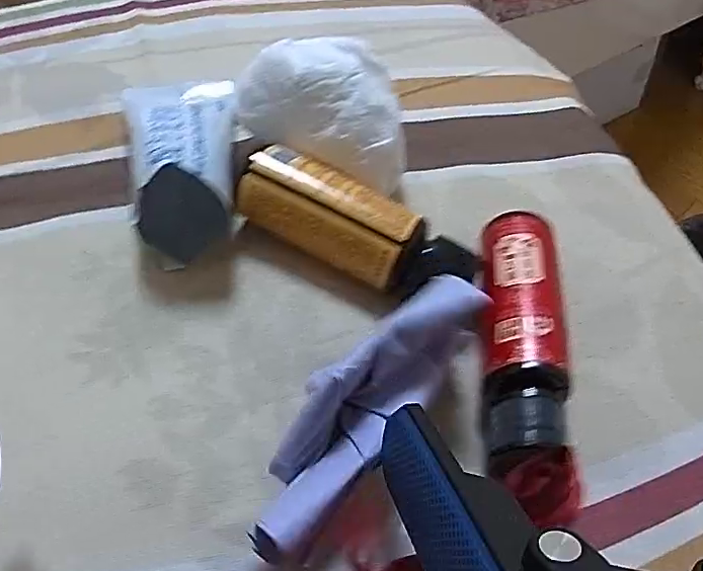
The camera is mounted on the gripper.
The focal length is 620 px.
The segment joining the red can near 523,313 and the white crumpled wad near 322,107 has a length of 8.0 cm.
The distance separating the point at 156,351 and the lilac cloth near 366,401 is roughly 5.9 cm.
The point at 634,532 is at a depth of 13.9 cm.
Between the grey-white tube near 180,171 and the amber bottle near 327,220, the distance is 4.1 cm.
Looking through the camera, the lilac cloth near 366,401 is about 13.4 cm away.
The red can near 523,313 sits 15.3 cm from the camera.
